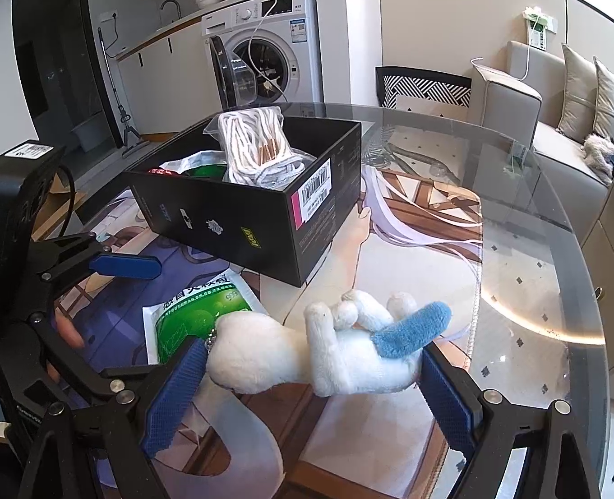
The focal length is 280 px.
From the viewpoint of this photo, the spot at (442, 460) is 0.094 m away.
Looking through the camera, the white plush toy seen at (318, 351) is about 0.090 m away.
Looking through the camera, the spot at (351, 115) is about 0.515 m away.
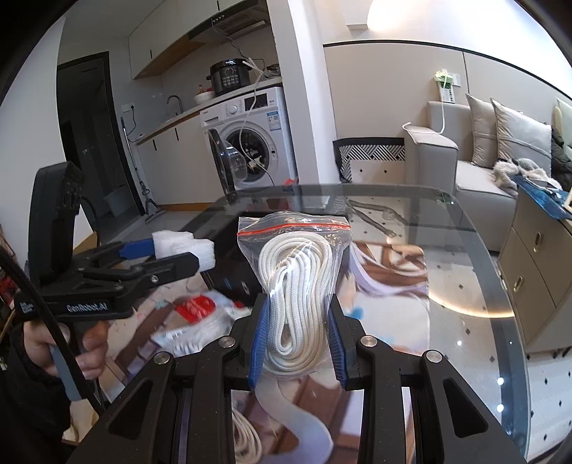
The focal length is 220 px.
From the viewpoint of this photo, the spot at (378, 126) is 1.343 m away.
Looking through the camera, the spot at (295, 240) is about 0.133 m away.
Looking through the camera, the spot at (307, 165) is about 1.201 m away.
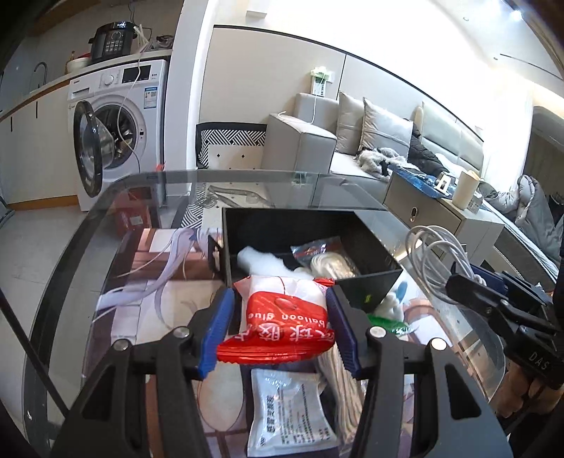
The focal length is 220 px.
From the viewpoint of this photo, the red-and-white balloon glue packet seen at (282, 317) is 0.097 m away.
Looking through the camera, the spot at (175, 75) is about 0.740 m away.
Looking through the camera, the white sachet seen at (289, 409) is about 0.133 m away.
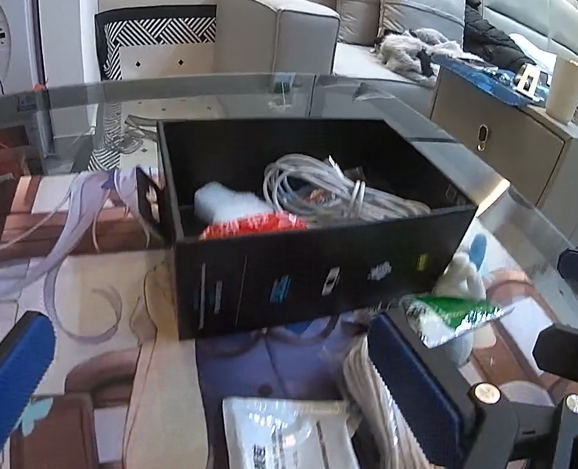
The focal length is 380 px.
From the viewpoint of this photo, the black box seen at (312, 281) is 0.191 m away.
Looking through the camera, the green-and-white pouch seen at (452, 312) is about 0.178 m away.
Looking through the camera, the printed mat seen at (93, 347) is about 0.175 m away.
